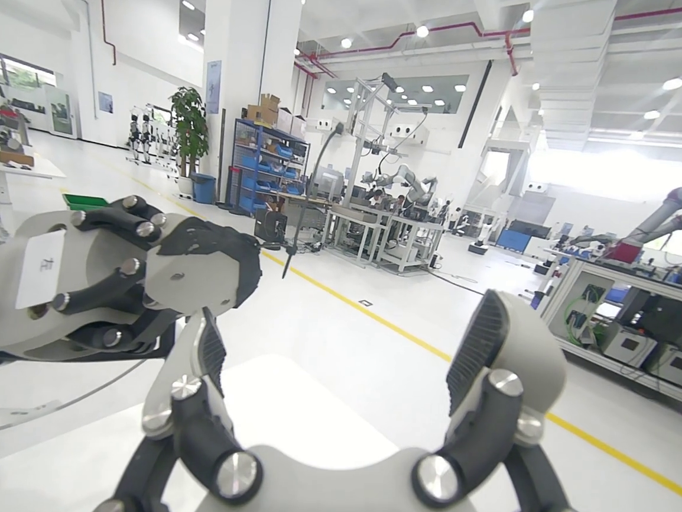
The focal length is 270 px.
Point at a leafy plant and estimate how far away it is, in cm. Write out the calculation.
Location: (189, 110)
Edges: (176, 133), (208, 129)
Span in pixels = sqrt((208 - 176)^2 + (133 - 129)^2) = 32 px
Physical span: about 53.7 cm
Depth = focal length * physical span / span in pixels = 270 * 53.7 / 32 = 453.1 cm
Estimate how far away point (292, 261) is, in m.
3.35
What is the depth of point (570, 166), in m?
5.63
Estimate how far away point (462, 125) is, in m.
5.96
